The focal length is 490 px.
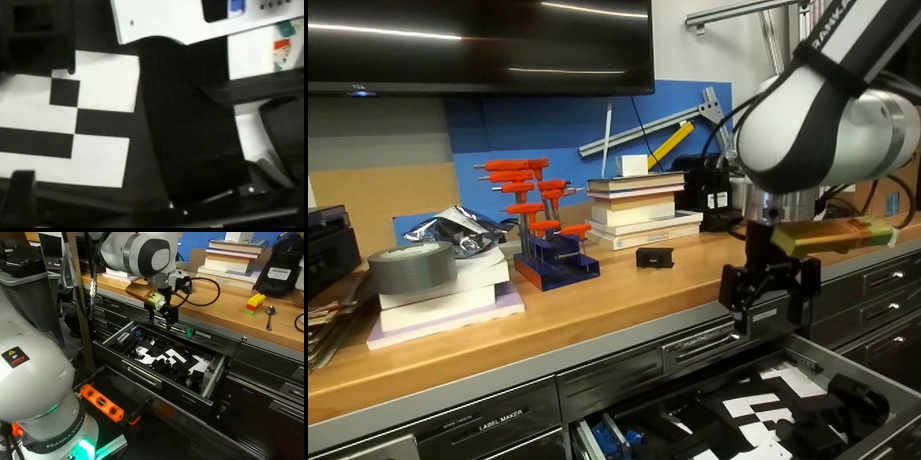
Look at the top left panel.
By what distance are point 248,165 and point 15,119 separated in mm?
179

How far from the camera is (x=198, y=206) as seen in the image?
38.9 centimetres

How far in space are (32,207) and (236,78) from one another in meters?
0.26

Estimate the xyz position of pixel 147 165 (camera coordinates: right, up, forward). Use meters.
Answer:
(-0.004, -0.039, 0.375)

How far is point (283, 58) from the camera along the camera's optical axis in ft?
1.21

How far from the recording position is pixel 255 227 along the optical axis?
363 millimetres

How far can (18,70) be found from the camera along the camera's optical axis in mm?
305

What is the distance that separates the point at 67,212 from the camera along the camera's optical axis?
375 millimetres

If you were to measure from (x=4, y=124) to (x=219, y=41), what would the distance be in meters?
0.16

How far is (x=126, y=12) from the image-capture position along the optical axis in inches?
12.45

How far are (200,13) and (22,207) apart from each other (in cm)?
24.5

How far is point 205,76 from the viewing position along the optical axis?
1.185 ft

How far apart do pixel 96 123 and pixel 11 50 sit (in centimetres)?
9.3

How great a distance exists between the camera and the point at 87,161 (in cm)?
36.5

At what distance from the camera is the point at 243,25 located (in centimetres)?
35.4

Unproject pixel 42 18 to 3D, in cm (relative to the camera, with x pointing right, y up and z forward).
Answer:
(-6.5, 5.7, 28.8)

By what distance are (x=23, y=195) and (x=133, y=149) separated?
9.33 inches

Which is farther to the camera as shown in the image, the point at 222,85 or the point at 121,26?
the point at 222,85

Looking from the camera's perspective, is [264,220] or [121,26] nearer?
[121,26]

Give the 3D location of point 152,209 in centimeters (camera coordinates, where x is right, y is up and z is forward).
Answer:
(-0.1, -7.5, 38.8)
